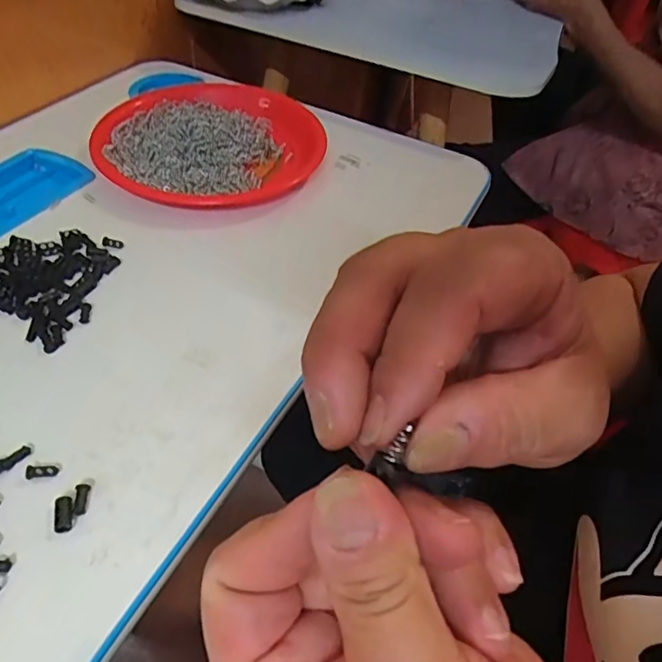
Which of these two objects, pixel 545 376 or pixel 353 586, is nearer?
pixel 353 586

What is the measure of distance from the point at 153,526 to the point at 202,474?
0.038m

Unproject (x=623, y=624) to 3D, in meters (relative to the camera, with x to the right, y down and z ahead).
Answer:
(0.121, 0.121, 0.220)

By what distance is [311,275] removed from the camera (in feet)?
1.627

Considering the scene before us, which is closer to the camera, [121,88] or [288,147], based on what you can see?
[288,147]

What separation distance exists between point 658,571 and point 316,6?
0.710 metres

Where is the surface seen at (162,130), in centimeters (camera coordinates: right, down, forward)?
(-17.7, -21.0, 55.9)

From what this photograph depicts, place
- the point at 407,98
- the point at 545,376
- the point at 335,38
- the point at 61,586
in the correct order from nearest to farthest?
the point at 545,376, the point at 61,586, the point at 407,98, the point at 335,38

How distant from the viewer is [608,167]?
2.640ft

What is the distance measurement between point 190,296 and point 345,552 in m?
0.338

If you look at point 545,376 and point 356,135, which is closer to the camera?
point 545,376

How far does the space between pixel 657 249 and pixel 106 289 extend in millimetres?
916

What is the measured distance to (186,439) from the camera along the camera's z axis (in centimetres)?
33.5

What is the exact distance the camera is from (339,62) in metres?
0.641

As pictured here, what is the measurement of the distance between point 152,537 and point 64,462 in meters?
0.075

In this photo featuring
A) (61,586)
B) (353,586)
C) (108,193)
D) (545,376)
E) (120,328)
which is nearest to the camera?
(353,586)

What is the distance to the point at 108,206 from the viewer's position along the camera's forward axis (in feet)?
1.599

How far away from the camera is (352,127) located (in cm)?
62.6

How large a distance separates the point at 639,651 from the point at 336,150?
1.611ft

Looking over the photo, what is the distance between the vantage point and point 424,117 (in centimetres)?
69.6

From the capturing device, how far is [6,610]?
0.266 metres

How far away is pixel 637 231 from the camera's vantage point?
0.908 meters

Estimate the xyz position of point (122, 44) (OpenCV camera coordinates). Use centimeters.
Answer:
(-26.7, -36.7, 68.3)
